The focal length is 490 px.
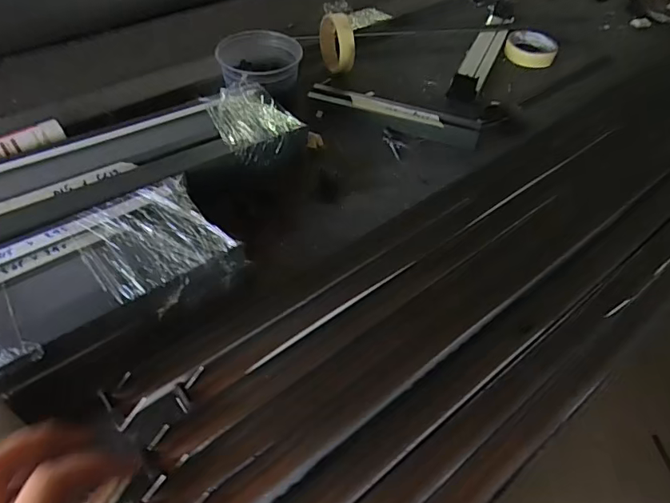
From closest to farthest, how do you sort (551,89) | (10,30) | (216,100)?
(216,100)
(551,89)
(10,30)

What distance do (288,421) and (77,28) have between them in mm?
1560

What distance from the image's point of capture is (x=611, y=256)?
1.737ft

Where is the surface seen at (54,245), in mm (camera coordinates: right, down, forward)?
(-260, -6, 453)

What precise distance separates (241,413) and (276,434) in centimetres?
3.3

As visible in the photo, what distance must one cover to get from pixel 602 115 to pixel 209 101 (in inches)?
21.86

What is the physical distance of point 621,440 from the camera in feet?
5.050

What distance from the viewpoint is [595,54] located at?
3.078 feet

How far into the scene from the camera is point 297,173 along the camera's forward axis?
608 millimetres

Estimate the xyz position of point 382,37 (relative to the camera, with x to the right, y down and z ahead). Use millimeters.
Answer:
(85, -382, 869)

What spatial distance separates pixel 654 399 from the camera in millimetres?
1651

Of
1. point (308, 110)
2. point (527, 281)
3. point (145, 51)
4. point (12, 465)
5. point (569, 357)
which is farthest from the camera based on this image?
point (145, 51)

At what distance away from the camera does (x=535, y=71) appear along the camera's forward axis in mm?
852

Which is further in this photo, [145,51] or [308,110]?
[145,51]

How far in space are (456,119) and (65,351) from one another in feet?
1.827

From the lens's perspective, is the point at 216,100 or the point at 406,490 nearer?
the point at 406,490

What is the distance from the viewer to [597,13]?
3.439ft

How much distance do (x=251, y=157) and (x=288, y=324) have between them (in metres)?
0.214

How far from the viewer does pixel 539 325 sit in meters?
0.485

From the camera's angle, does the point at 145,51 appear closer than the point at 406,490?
No

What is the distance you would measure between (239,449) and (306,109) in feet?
1.625

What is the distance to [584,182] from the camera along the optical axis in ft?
1.933

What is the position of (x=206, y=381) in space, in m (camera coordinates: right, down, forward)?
(-0.109, 0.110, 0.413)
